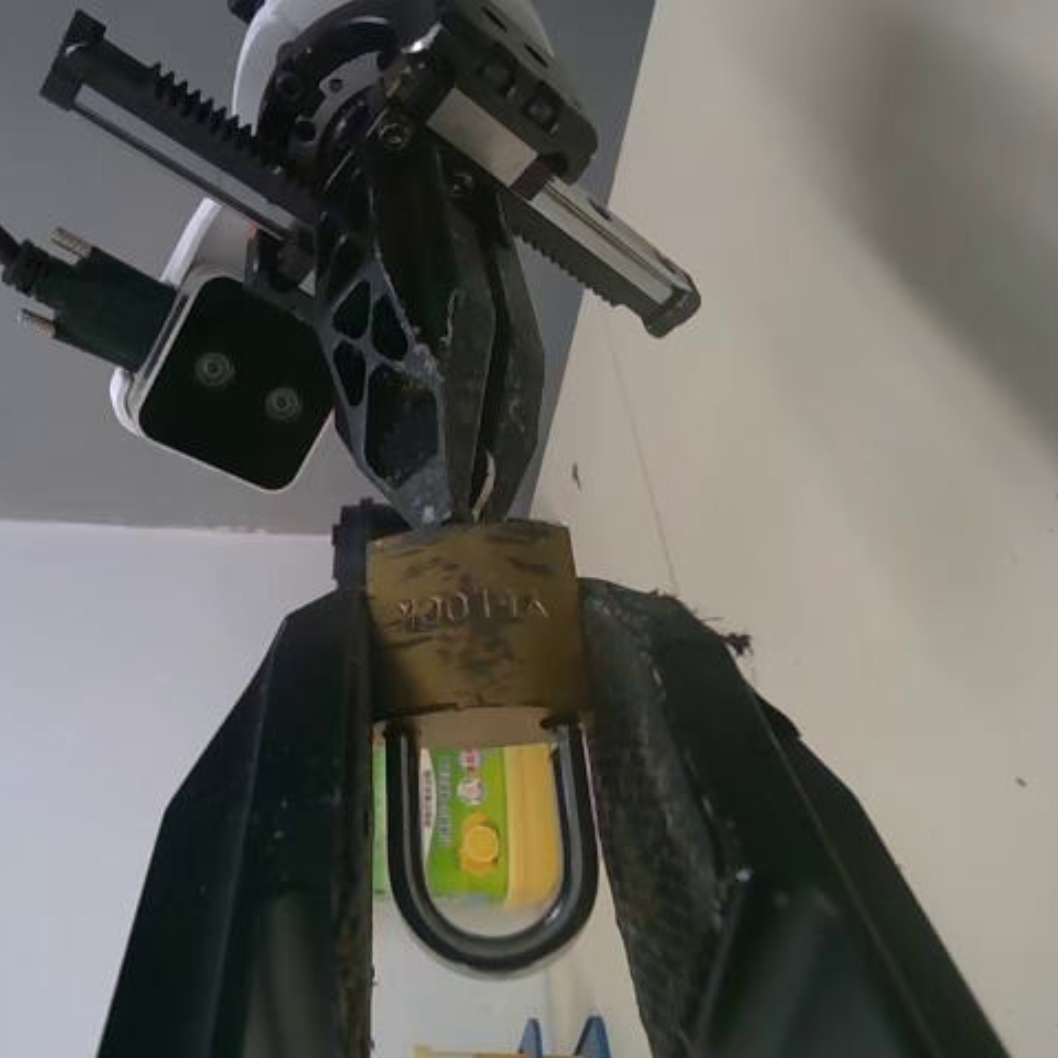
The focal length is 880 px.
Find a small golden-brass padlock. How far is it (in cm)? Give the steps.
Position in the image: (477, 611)
Edges: (378, 643), (580, 627)
Apparent span = sqrt((580 - 378)^2 + (643 - 627)^2) = 203 px
Physical span: about 2.1 cm
Depth = focal length * physical span / apparent span = 880 * 2.1 / 203 = 9.1 cm
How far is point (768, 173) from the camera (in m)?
0.324
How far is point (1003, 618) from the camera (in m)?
0.198
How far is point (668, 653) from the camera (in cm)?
7.6
